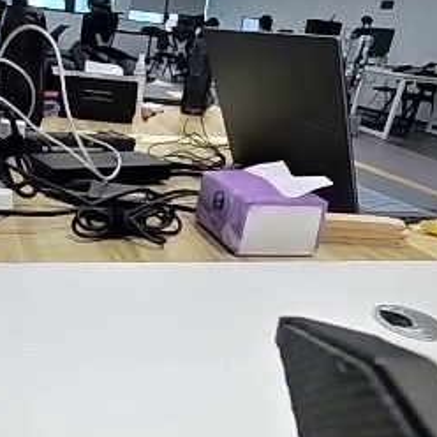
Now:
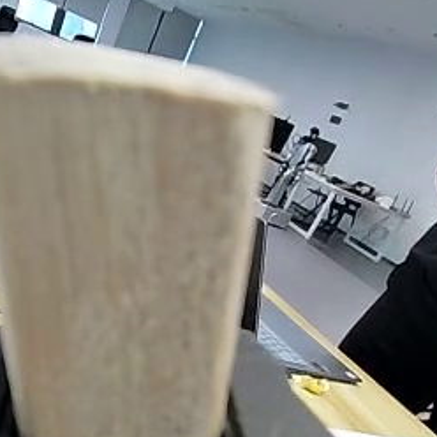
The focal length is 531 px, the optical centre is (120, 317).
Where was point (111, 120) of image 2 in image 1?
moved
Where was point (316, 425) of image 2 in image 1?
on the gripper
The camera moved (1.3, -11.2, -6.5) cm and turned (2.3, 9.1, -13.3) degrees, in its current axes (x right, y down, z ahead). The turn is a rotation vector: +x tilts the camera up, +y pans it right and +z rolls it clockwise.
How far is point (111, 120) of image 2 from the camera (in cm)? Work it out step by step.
Match in image 1: it moved, so can't triangulate
Estimated depth ≈ 5.1 cm
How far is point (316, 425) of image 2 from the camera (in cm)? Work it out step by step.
Match in image 1: it moves with the camera, so can't triangulate
Estimated depth ≈ 6.2 cm
